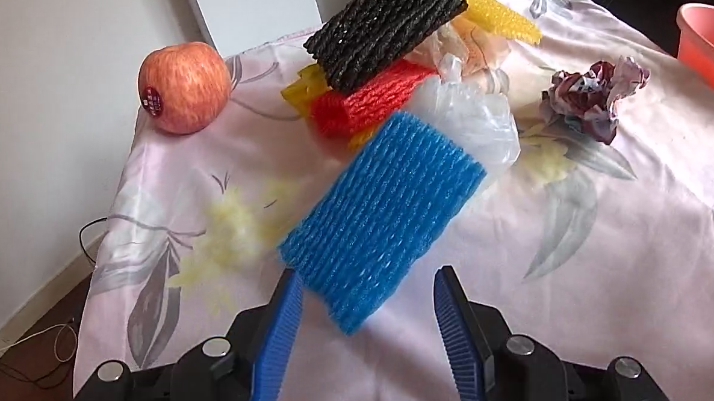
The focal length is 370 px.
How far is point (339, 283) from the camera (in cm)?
15.2
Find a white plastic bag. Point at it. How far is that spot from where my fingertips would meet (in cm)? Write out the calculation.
Where the fingertips would meet: pixel (370, 281), depth ≈ 13.1 cm
White plastic bag: pixel (475, 119), depth ≈ 16.1 cm
Ahead = object depth − fingertip depth = 16.1 − 13.1 = 3.0 cm
Right of the fingertips ≈ 4.7 cm
Down from the fingertips ≈ -6.4 cm
Distance = √(ahead² + right² + down²) = √(3.0² + 4.7² + (-6.4)²) = 8.5 cm
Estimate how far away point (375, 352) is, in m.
0.145
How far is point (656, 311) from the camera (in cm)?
12.6
